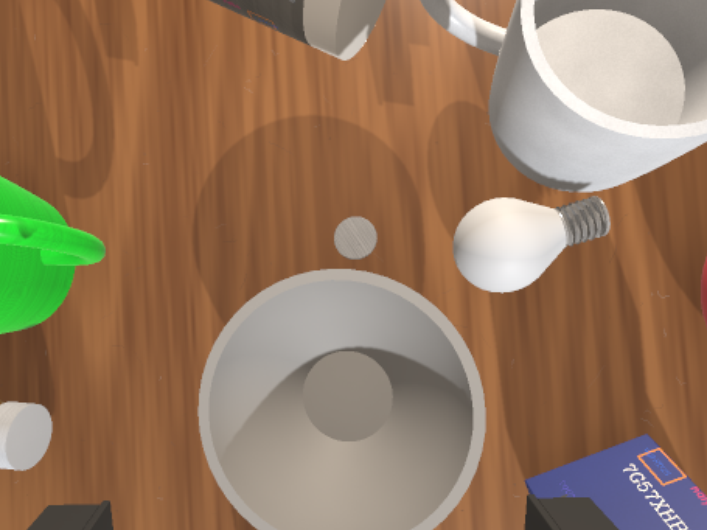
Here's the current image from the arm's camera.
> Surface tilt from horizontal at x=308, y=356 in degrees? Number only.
48
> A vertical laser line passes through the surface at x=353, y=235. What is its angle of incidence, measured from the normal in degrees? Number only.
0
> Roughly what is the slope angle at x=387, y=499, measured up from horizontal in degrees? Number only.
58
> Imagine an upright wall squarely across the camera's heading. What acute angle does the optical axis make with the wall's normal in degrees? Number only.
82
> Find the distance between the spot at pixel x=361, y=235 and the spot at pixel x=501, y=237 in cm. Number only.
6.6
